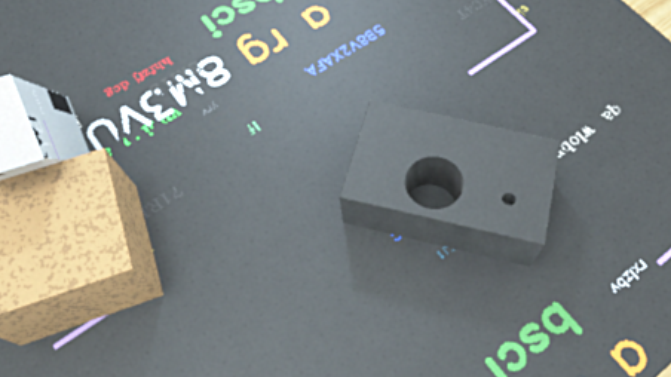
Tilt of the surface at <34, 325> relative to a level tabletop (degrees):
90
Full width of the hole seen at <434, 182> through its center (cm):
4
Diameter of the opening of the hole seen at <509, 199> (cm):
1
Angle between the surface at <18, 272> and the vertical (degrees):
90
